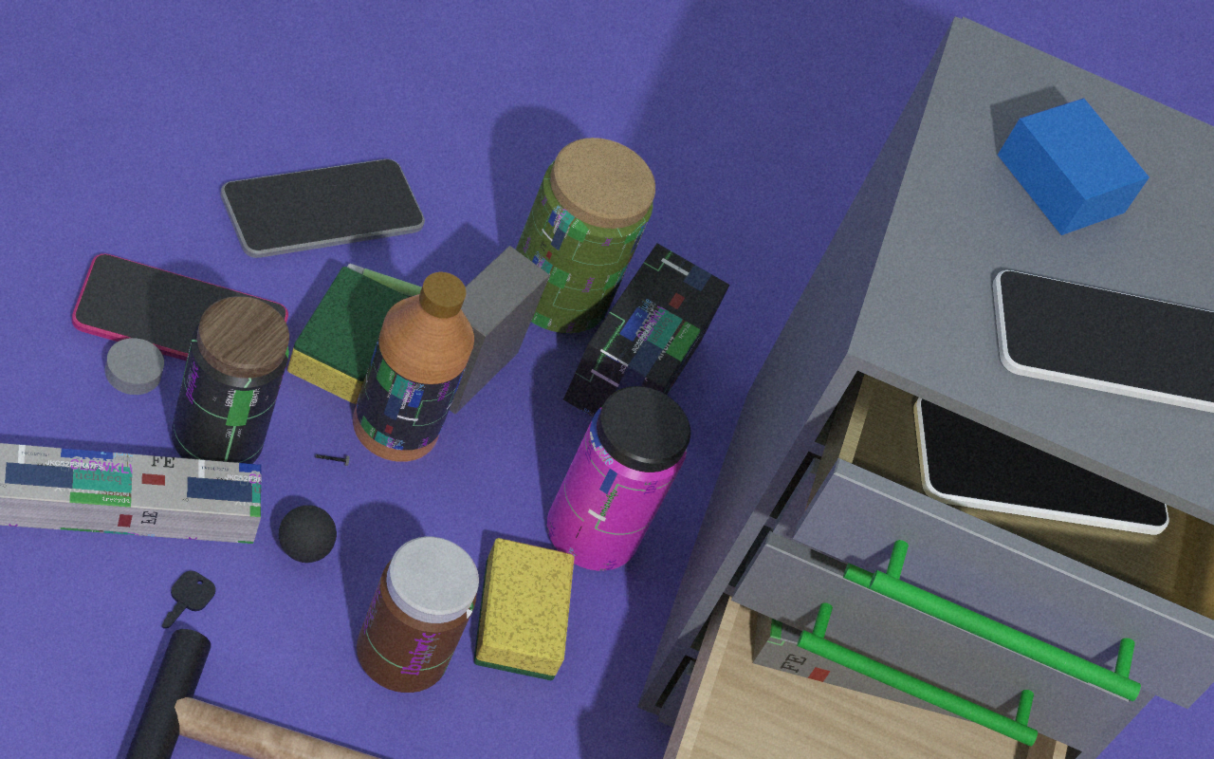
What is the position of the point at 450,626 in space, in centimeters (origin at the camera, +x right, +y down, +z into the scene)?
(-10.1, 16.1, 153.4)

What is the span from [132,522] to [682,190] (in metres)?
0.577

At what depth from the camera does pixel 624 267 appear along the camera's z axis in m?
1.777

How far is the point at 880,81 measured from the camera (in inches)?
82.40

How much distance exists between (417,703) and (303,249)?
390 millimetres

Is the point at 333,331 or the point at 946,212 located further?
the point at 333,331

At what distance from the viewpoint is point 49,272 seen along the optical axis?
1.723m

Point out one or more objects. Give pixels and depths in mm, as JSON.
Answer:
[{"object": "sponge", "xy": [524, 609], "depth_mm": 1629}, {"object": "jar", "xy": [417, 615], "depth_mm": 1519}]

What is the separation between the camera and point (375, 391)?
1.664 m

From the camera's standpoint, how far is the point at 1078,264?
1415 millimetres

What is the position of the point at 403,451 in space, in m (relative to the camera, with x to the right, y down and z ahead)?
(-0.147, 0.052, 1.699)

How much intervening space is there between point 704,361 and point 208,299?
388mm

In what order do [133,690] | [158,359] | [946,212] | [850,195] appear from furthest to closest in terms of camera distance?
[850,195] > [158,359] > [133,690] > [946,212]

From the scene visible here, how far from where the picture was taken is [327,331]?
1717 mm

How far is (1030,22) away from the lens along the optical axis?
219.8 cm

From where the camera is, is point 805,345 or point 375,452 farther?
point 375,452

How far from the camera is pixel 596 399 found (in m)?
1.766

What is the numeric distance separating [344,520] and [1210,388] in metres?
0.620
